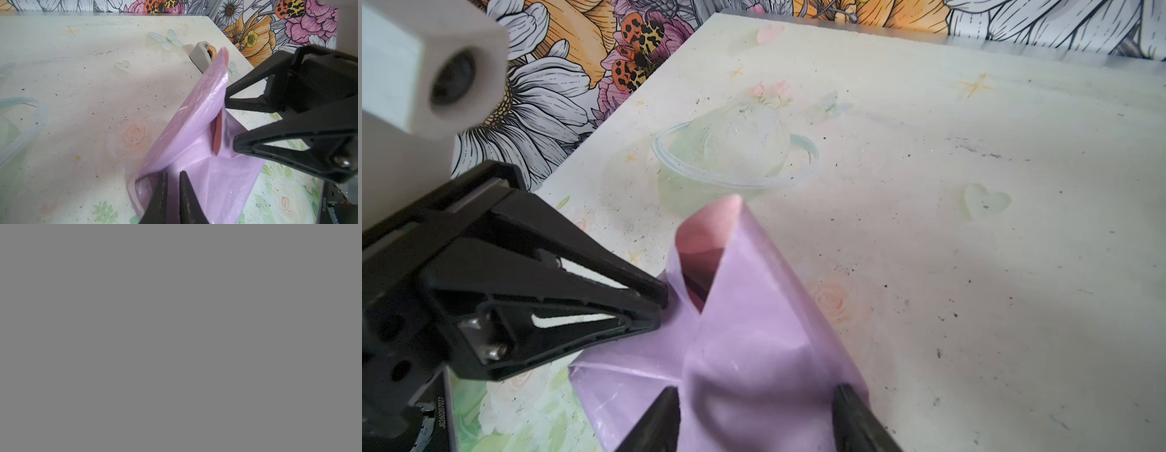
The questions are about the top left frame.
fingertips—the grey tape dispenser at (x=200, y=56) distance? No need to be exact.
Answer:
around 14 in
